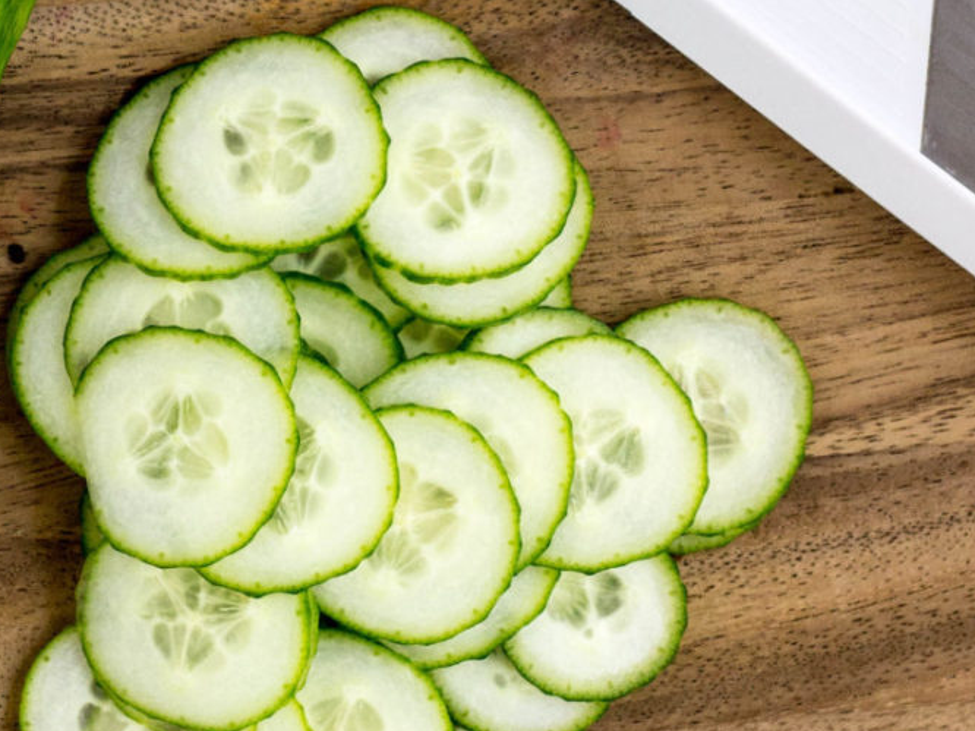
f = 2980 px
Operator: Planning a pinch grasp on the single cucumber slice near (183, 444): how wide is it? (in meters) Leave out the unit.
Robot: 0.045
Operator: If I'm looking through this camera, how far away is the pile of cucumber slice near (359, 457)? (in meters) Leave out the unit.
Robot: 0.554
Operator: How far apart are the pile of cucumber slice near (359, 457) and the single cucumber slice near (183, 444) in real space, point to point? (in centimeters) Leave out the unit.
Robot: 3.3
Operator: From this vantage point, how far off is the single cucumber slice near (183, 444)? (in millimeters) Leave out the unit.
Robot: 549
